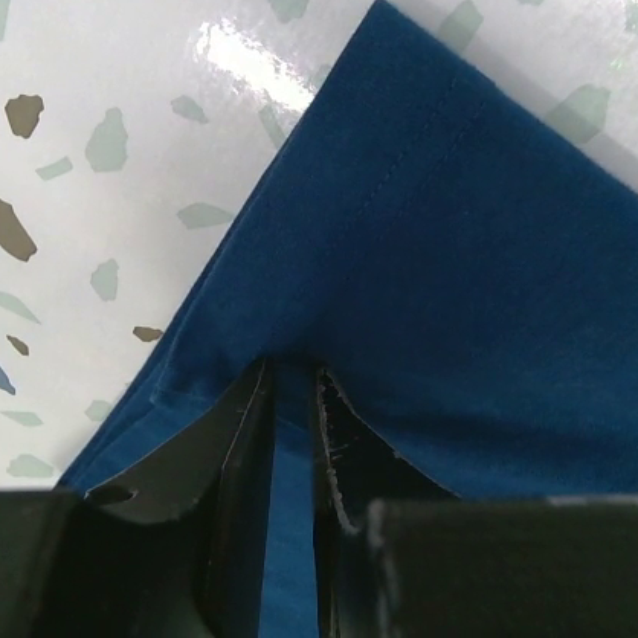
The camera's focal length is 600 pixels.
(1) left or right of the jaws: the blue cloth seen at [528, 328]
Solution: right
